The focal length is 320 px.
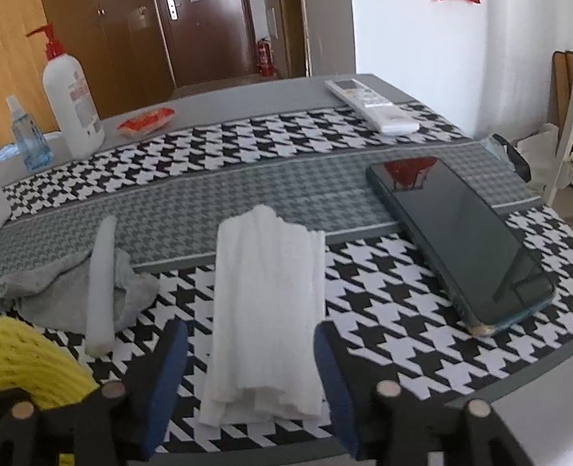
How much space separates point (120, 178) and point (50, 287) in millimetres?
157

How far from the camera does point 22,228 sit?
25.6cm

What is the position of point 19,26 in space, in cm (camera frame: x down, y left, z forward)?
(-94.6, 112.9, 81.5)

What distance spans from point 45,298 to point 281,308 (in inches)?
6.47

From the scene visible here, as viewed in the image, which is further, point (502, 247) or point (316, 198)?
point (316, 198)

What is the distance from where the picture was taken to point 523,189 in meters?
0.24

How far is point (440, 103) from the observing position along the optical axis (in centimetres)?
134.6

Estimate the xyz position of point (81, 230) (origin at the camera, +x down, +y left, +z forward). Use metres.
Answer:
(-0.004, 0.178, 0.240)

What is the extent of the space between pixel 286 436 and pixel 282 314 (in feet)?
0.19

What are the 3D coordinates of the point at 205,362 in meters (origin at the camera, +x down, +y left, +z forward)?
(0.065, 0.039, 0.148)

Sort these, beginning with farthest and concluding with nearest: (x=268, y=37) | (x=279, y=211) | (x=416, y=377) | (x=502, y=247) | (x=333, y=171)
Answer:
(x=268, y=37) > (x=333, y=171) > (x=279, y=211) > (x=502, y=247) > (x=416, y=377)

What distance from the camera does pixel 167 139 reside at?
1.183 feet

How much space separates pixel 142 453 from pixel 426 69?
1566 mm

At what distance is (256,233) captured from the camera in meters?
0.18

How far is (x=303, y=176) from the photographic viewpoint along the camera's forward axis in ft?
0.88

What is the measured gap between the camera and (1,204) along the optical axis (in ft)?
0.87

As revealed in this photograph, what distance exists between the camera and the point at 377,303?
0.17 m

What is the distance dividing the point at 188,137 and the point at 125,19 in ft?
7.88

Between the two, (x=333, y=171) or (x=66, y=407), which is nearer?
(x=66, y=407)

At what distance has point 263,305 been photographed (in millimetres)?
148

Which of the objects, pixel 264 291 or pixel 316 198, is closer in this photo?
pixel 264 291

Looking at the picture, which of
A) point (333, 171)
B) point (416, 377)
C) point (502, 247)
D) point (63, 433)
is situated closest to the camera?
point (63, 433)

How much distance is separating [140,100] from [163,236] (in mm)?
2416
